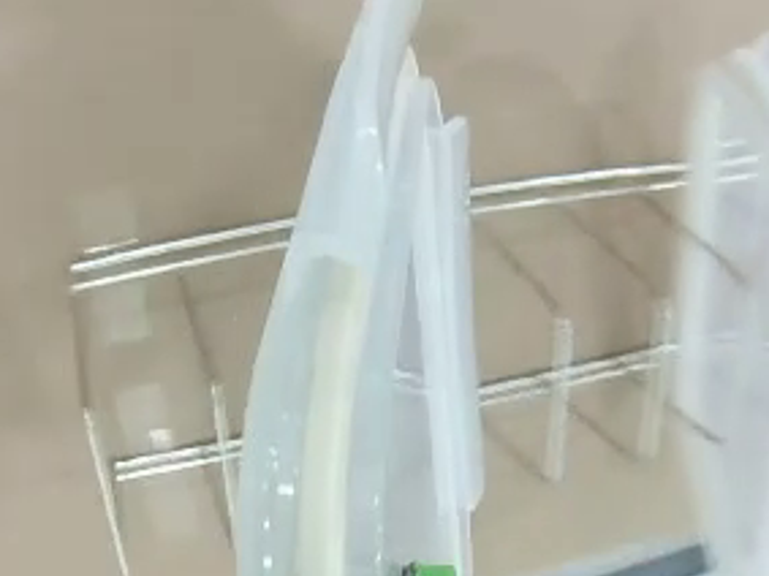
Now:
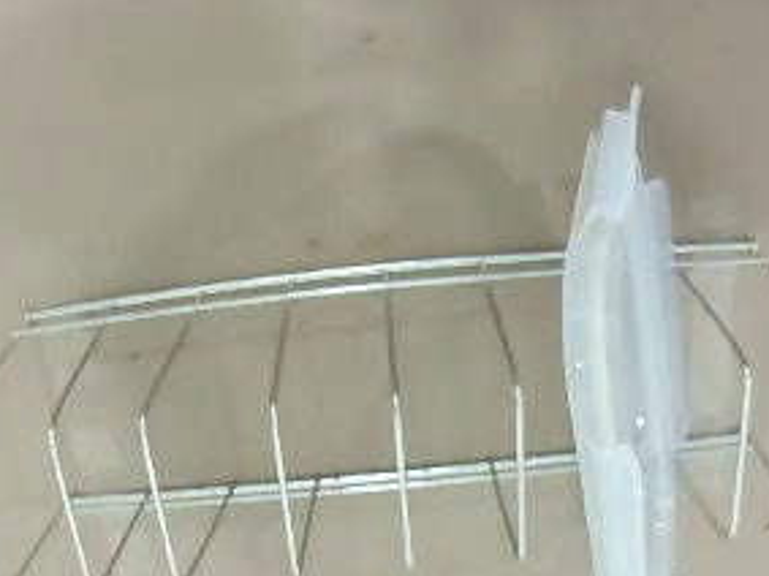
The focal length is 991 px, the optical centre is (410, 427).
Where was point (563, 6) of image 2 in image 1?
out of view
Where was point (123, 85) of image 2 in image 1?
[199, 6]
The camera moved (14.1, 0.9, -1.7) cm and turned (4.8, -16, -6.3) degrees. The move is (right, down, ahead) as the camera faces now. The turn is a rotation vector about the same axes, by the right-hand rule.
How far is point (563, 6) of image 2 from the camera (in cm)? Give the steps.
Same point in image 1: out of view, so can't triangulate
Estimated depth: about 33.7 cm
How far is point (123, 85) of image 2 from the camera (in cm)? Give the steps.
Same point in image 1: (199, 6)
Lens distortion: too large to triangulate
Estimated depth: about 34.7 cm
